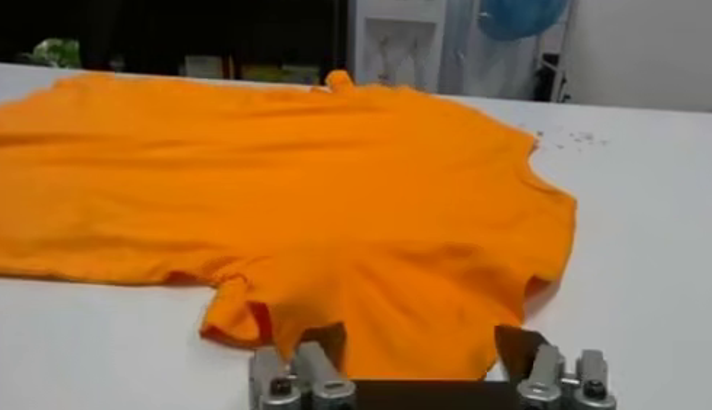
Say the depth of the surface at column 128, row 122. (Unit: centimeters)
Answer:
Roughly 48.2 centimeters.
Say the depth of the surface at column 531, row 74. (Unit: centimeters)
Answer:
Roughly 198.5 centimeters.
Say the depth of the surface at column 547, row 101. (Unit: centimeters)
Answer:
Roughly 183.1 centimeters.
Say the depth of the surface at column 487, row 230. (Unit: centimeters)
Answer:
Roughly 31.6 centimeters.
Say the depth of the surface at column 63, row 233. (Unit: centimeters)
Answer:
Roughly 29.6 centimeters.
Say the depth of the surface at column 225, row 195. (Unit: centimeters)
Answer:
Roughly 35.7 centimeters.
